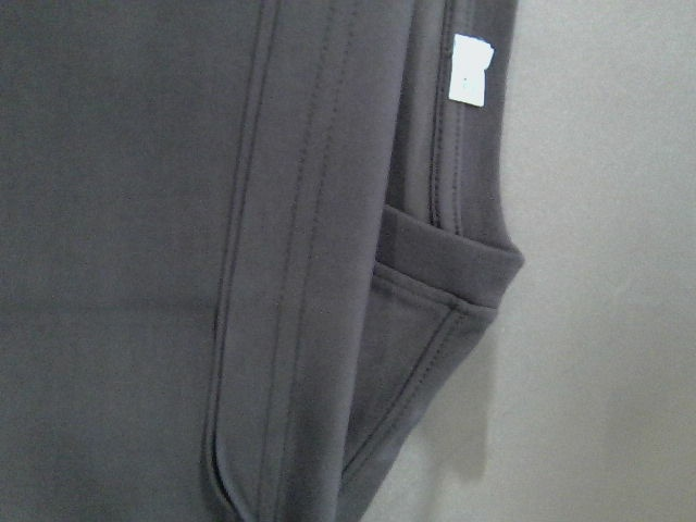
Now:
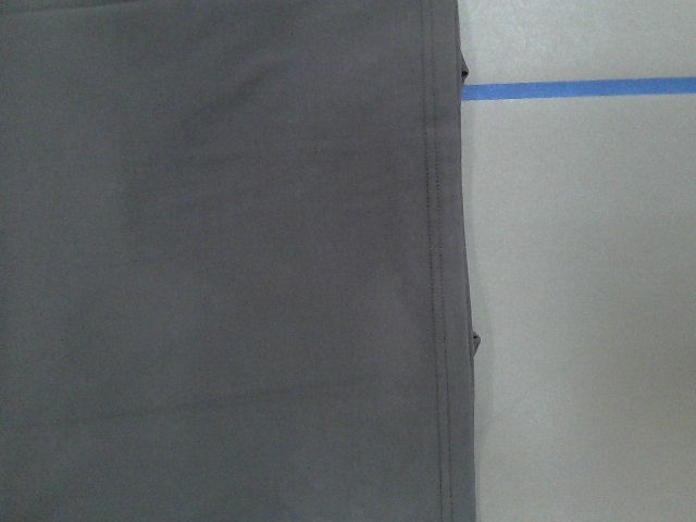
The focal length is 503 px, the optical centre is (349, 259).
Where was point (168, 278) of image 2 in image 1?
out of view
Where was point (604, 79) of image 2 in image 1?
out of view
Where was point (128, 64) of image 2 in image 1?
out of view
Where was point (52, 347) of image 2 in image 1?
out of view
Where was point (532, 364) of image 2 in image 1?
[588, 319]
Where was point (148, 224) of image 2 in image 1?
out of view
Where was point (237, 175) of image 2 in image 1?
out of view
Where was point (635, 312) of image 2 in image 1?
out of view
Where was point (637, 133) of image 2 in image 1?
out of view
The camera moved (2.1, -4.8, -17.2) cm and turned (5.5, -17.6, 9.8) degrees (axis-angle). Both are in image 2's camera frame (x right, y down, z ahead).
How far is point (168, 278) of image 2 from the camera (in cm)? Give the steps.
Same point in image 1: out of view, so can't triangulate
Depth ~ 32.7 cm
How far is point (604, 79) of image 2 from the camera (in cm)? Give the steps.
Same point in image 1: out of view, so can't triangulate
Depth ~ 30.9 cm
